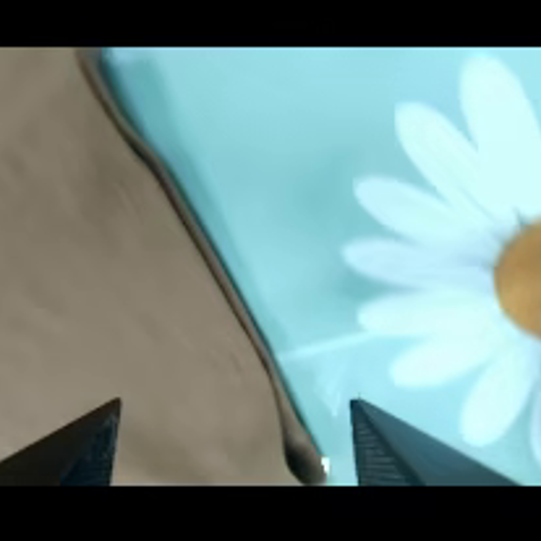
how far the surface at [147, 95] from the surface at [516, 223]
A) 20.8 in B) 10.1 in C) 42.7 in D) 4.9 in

D) 4.9 in

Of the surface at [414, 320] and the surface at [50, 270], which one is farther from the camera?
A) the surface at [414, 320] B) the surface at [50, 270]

B) the surface at [50, 270]

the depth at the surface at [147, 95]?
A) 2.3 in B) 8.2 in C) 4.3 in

B) 8.2 in

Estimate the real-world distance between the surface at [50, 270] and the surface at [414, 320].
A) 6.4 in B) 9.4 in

A) 6.4 in

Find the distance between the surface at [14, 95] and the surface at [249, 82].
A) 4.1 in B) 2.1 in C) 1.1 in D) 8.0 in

A) 4.1 in

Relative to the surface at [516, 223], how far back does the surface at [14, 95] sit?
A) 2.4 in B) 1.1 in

A) 2.4 in

